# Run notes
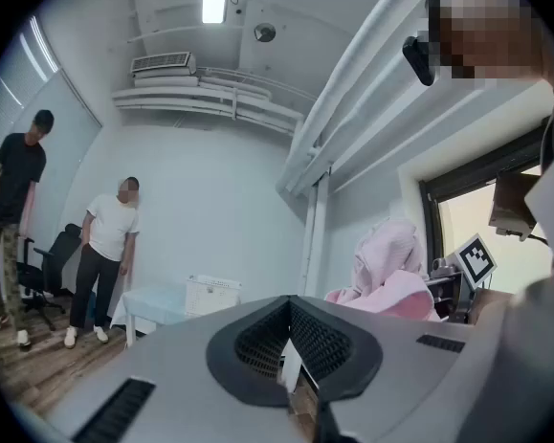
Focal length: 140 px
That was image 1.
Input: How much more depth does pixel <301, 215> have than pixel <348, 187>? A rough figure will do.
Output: 437 mm
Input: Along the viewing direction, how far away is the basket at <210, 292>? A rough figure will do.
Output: 821 mm
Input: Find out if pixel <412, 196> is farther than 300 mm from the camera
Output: Yes
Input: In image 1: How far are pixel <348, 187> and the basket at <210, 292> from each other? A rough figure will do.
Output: 1346 mm
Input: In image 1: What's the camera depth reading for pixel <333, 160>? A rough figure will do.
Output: 996 mm
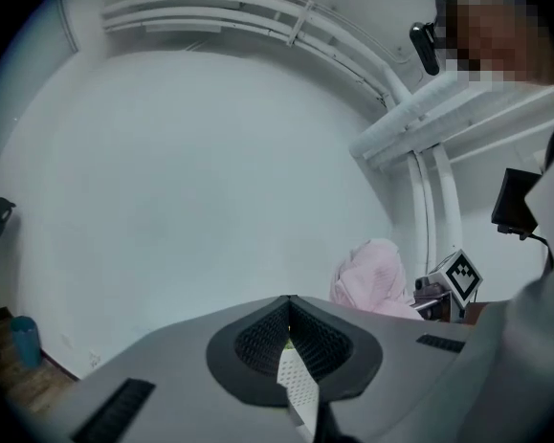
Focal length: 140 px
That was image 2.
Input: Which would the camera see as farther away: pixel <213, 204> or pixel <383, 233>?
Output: Pixel <383, 233>
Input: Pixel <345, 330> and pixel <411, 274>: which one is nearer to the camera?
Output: Pixel <345, 330>
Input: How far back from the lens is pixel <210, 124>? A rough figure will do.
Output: 625 mm
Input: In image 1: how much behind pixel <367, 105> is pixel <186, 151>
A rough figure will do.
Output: 920 mm
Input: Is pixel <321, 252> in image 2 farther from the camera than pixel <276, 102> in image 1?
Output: No
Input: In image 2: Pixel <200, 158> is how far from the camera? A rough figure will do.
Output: 593 mm
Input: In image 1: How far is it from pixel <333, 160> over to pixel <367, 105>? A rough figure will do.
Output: 467 mm
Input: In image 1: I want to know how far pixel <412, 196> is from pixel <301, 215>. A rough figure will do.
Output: 1100 mm
